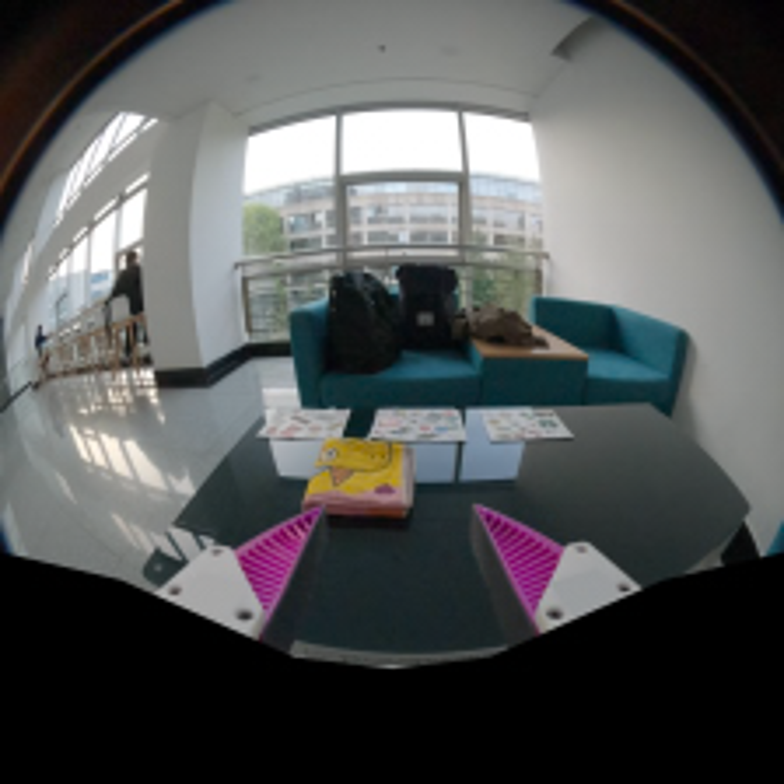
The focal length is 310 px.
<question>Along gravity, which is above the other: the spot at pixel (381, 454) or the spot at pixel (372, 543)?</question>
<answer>It's the spot at pixel (381, 454).</answer>
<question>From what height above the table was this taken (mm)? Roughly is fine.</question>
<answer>The camera is at 345 mm.</answer>
